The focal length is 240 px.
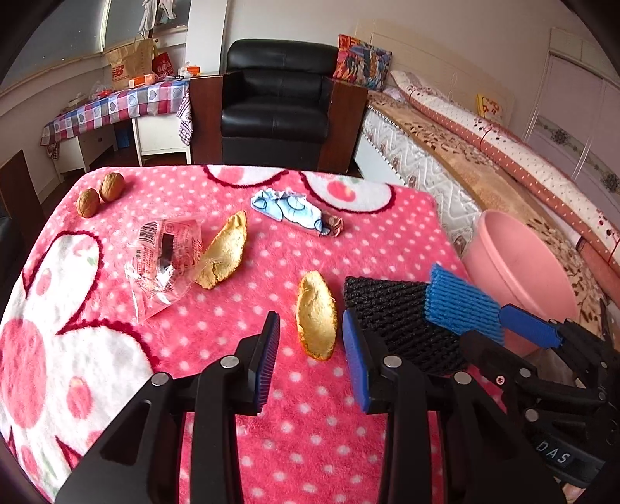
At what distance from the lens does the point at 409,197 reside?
289 millimetres

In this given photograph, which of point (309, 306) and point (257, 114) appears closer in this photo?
point (309, 306)

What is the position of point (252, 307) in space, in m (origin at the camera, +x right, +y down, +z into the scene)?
(-0.042, 0.037, 0.164)

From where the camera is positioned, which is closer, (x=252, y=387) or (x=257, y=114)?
(x=252, y=387)

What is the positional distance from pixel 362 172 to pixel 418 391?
4.135ft

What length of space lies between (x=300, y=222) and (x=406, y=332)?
0.427 ft

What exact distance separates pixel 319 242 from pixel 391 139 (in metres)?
0.86

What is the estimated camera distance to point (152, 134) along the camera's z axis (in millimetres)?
1039

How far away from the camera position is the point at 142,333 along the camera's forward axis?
0.426ft

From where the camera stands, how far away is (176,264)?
0.15 metres

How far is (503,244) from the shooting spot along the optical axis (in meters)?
0.31

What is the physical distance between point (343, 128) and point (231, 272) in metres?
1.19

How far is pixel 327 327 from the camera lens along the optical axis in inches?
5.96

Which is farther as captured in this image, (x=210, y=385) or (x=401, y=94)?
(x=401, y=94)

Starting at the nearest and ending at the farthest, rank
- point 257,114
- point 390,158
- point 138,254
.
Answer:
point 138,254
point 390,158
point 257,114

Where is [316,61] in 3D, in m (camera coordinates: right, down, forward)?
(0.038, -1.287, 1.194)

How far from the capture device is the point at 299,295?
0.17m

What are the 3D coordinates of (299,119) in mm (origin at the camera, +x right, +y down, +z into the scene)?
(-60, -688, 1071)

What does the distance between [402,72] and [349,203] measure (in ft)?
5.05

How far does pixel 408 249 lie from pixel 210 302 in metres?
0.19

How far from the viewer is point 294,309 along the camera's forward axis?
0.17 meters

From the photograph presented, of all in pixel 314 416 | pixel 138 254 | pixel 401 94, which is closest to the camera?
pixel 314 416

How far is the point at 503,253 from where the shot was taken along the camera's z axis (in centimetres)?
32.3
